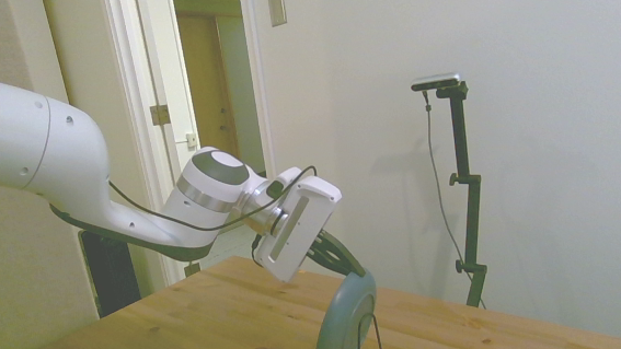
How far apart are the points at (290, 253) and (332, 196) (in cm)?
13.2
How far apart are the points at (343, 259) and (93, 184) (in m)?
0.391
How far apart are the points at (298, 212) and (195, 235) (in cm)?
17.0
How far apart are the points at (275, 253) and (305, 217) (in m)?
0.096
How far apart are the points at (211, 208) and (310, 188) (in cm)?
15.6
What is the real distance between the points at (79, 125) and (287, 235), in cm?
36.6
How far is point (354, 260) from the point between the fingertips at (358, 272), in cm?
2.1
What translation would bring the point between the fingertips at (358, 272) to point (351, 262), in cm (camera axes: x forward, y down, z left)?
-0.9, -1.9, 1.4
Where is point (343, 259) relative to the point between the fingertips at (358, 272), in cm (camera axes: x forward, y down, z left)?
-0.8, -2.3, 2.6
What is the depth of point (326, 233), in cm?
72.2
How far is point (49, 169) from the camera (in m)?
0.461
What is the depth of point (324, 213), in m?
0.689
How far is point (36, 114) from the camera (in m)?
0.447
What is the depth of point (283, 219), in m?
0.721
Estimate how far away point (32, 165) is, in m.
0.450
